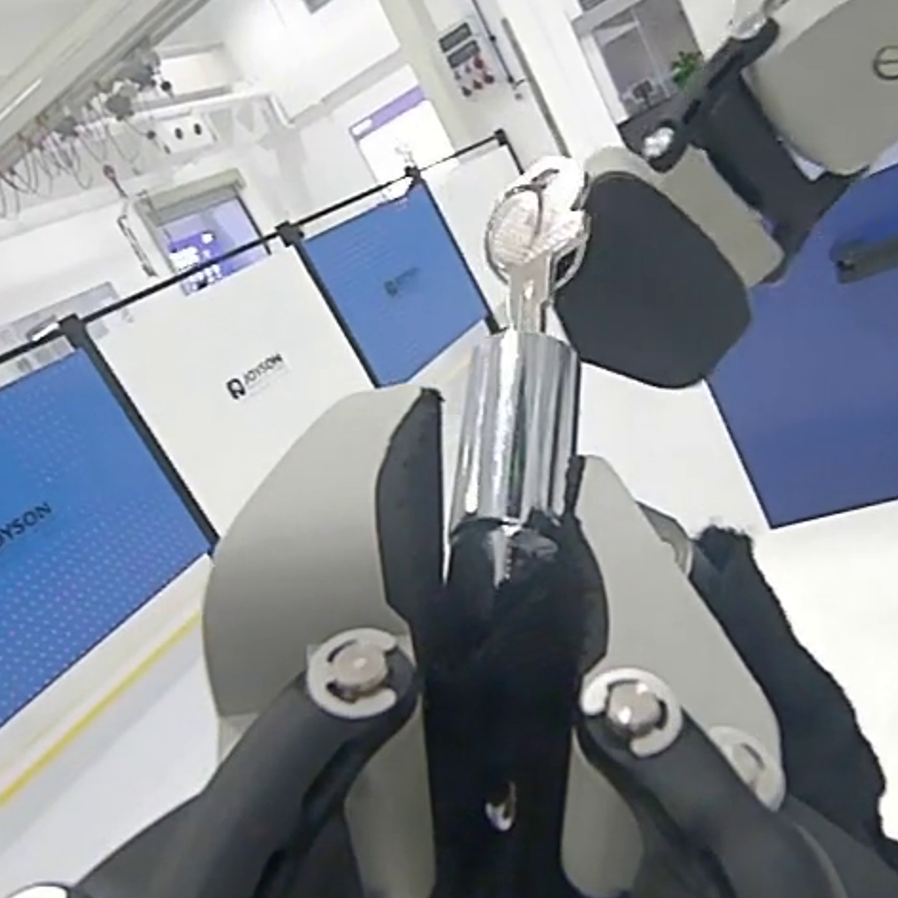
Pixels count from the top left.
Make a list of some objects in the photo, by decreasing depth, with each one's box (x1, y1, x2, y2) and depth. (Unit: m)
1. white partition panel: [424, 146, 517, 318]; 5.819 m
2. blue partition panel: [304, 186, 485, 386]; 5.206 m
3. white partition panel: [99, 253, 369, 529]; 4.219 m

